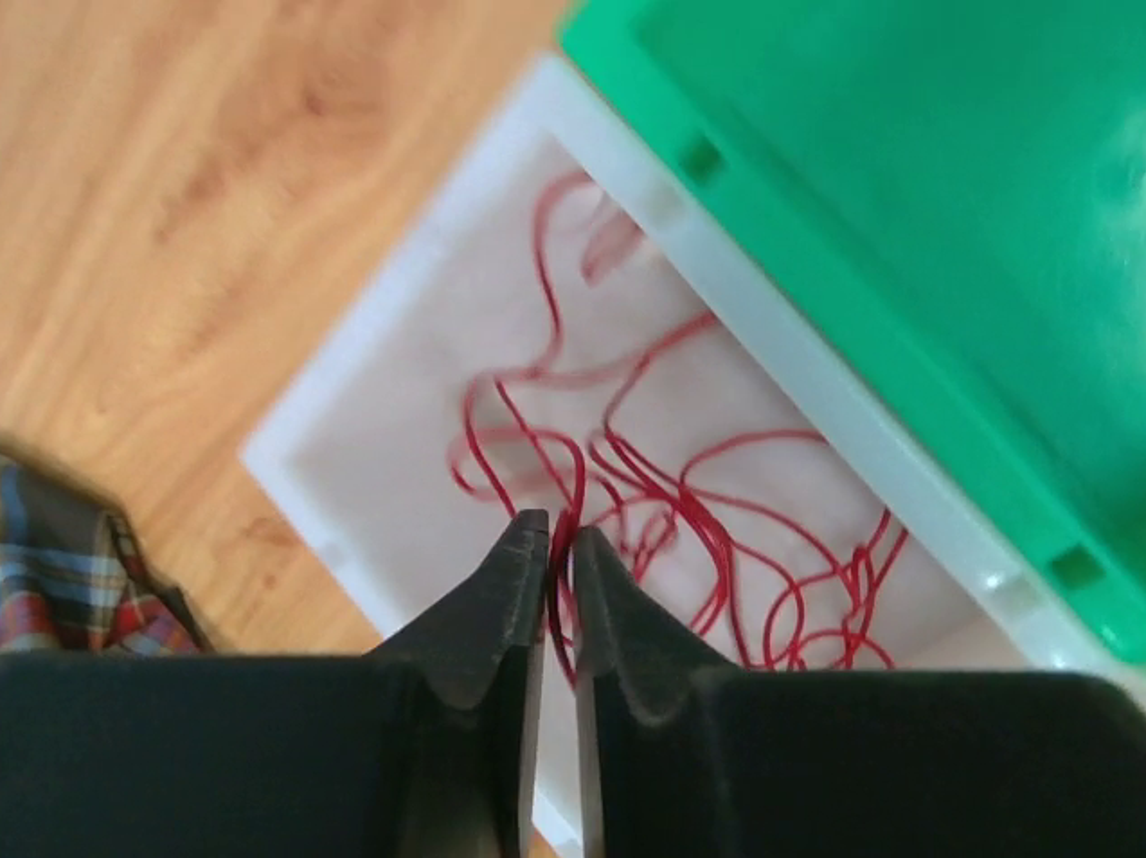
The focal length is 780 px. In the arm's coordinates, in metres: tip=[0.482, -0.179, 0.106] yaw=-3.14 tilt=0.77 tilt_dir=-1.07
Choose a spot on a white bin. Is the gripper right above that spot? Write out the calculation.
White bin: at (445, 322)
Where the gripper would land: (683, 452)
Gap right in the image ≈ -0.041 m
Gap up in the image ≈ 0.038 m
Image right, in the arm's axes = (cos(yaw), sin(yaw)) = (cos(-3.14), sin(-3.14)) = (-1.000, -0.002)
Image up, in the arm's axes = (-sin(yaw), cos(yaw)) = (0.002, -1.000)
Move = gap right * image right + gap up * image up = -0.041 * (-1.000, -0.002) + 0.038 * (0.002, -1.000) = (0.041, -0.038) m
New position = tip + move = (0.482, -0.179) + (0.041, -0.038) = (0.523, -0.217) m
Length of the move = sqrt(0.041^2 + (-0.038)^2) = 0.056 m
Lined up (within 0.02 m)? 0.056 >= 0.02, so no
